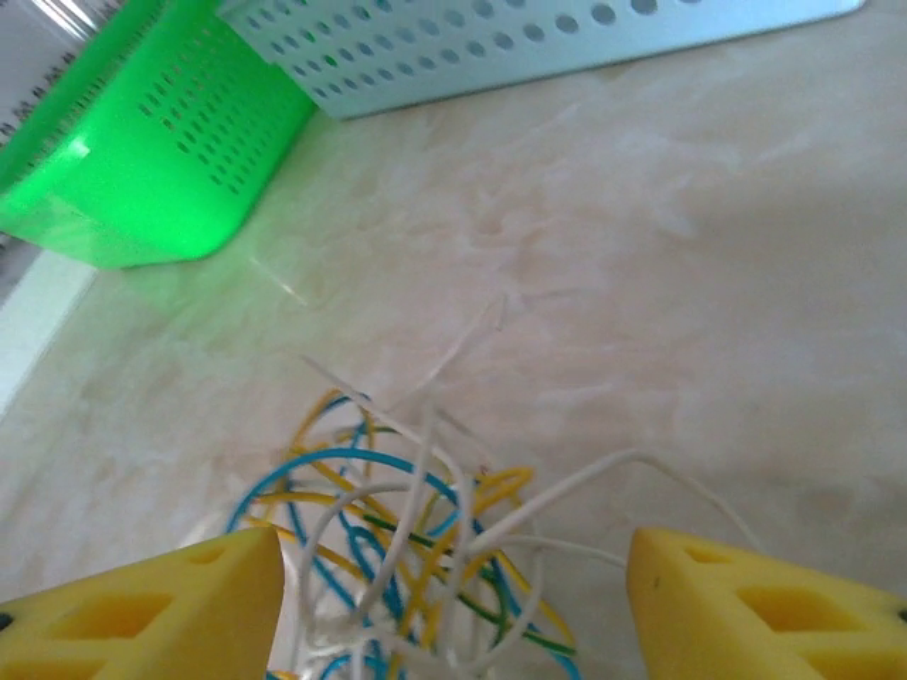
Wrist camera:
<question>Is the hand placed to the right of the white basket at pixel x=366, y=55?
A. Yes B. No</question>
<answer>A. Yes</answer>
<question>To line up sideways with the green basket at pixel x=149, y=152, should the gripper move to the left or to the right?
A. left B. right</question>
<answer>A. left</answer>
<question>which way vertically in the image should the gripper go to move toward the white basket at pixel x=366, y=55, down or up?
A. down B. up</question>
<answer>B. up</answer>
